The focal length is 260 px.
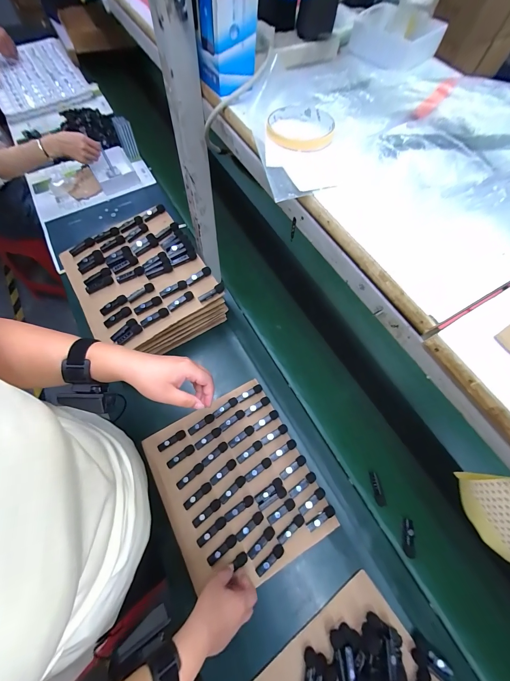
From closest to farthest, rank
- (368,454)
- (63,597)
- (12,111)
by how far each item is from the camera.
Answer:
(63,597)
(368,454)
(12,111)

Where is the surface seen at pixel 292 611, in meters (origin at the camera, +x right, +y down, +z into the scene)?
(0.070, 0.503, 0.485)

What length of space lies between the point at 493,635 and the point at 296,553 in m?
0.36

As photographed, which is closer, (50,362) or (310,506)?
(50,362)

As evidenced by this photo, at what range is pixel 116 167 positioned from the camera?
0.94 metres

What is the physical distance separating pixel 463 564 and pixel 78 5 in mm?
2339

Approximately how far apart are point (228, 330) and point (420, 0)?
25.70 inches

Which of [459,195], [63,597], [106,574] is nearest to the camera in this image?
[63,597]

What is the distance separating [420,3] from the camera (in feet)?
1.26

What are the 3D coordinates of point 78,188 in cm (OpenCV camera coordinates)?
(-62.2, -53.4, 91.8)

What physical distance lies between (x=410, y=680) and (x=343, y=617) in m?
0.13

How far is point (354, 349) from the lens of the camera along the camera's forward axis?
753mm

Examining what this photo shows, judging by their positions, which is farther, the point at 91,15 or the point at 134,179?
the point at 91,15

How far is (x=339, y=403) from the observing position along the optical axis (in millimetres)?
761

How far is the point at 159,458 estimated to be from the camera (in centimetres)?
57.2

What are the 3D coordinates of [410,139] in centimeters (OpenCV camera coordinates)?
(17.5, -22.6, 29.3)

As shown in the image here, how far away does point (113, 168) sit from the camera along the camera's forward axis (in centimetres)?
93.9

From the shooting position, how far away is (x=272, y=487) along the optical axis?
55.1 cm

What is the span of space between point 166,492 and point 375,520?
443 mm

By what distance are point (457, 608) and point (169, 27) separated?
1.01 m

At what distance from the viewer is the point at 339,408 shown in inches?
29.97

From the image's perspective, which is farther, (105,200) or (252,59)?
(105,200)

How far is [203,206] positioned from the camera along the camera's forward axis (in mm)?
532
